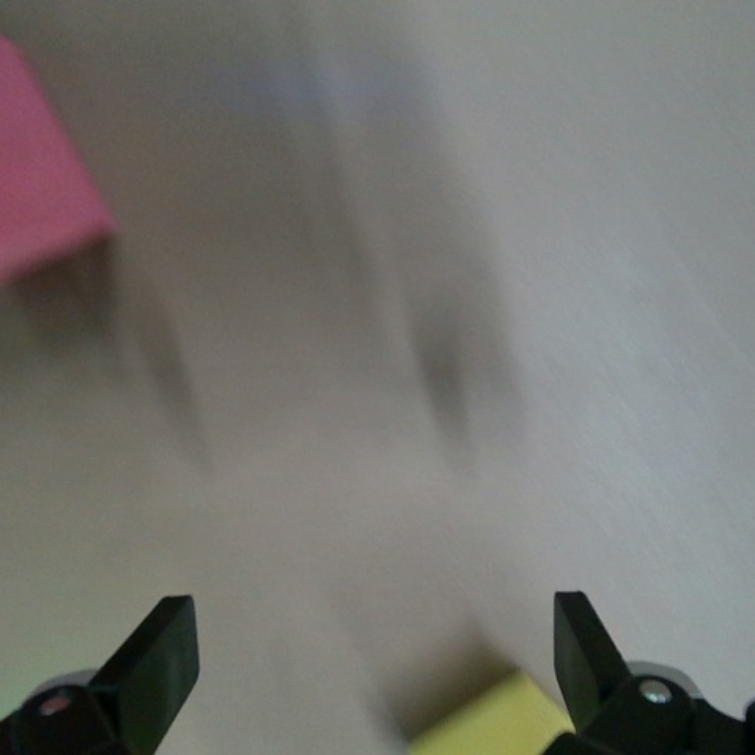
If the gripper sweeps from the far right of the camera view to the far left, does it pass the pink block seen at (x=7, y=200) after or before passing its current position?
after
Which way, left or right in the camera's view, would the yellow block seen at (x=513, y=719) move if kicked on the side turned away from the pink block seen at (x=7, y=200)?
left
